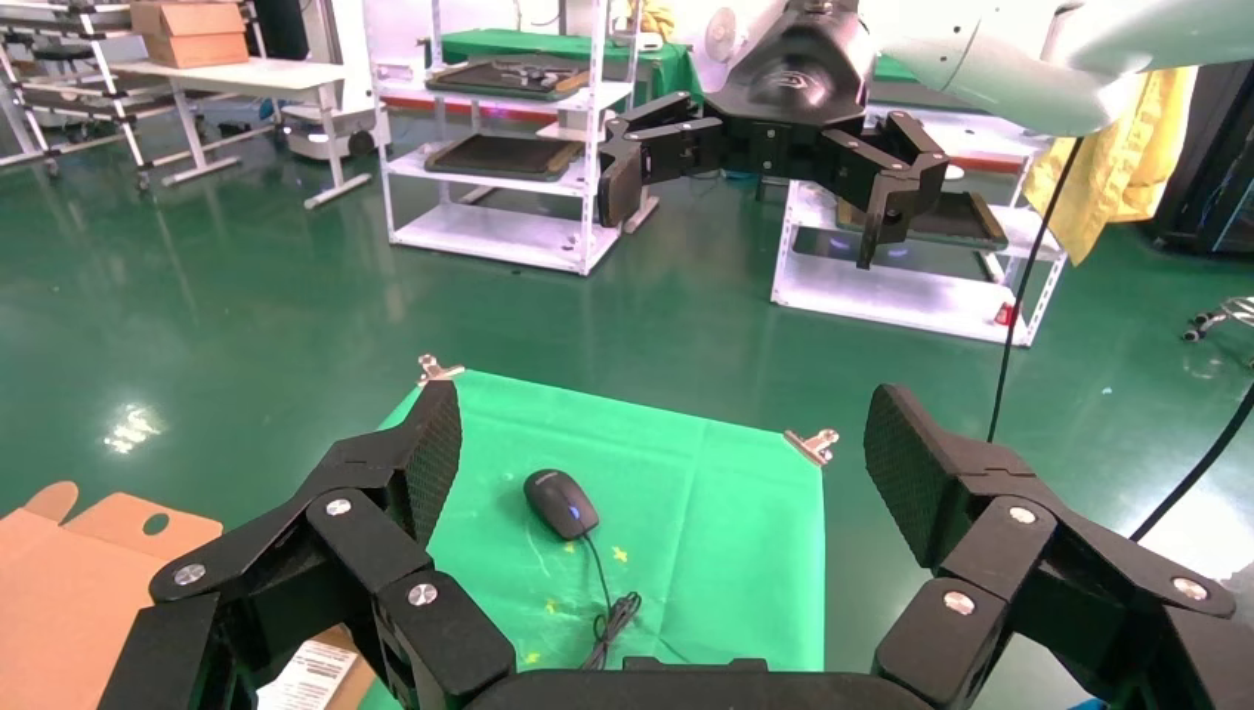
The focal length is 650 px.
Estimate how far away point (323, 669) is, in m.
0.571
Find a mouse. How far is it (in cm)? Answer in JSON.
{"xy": [559, 502], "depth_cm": 74.8}
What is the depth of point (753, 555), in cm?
73.1
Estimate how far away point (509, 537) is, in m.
0.735
